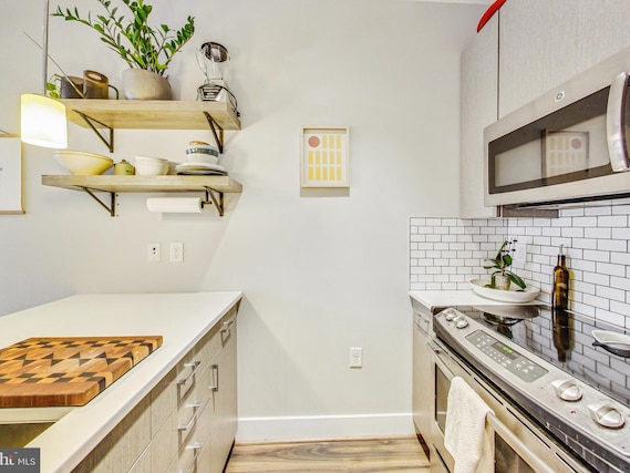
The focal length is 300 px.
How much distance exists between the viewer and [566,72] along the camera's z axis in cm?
102

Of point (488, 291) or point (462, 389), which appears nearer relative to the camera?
point (462, 389)

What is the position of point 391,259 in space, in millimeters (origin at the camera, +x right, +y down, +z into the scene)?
(465, 141, 1816)

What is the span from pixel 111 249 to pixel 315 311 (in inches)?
48.8

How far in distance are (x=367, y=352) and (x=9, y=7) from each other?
285cm

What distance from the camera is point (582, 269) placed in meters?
1.37

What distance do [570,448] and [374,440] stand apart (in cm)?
133

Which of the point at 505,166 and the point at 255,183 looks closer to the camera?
the point at 505,166

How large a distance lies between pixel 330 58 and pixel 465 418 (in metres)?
1.88

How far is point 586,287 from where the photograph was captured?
4.44ft

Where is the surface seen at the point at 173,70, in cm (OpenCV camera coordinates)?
(-82, -96, 174)

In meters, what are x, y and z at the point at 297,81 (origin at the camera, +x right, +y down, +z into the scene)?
(-0.10, -0.91, 1.76)

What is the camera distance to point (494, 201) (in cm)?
139

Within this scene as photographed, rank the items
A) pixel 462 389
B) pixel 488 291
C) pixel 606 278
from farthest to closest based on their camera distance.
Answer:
pixel 488 291, pixel 606 278, pixel 462 389

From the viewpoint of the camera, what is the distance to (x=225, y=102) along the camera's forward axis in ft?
4.97

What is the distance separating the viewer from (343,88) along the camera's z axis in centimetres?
177

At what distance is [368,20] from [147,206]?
1644 mm

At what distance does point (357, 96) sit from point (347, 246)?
2.92 feet

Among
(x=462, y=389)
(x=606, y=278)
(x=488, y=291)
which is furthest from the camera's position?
(x=488, y=291)

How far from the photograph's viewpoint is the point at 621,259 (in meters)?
1.21

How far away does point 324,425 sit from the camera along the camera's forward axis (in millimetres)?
1796

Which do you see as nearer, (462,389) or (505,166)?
(462,389)

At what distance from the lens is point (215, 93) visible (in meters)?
1.57
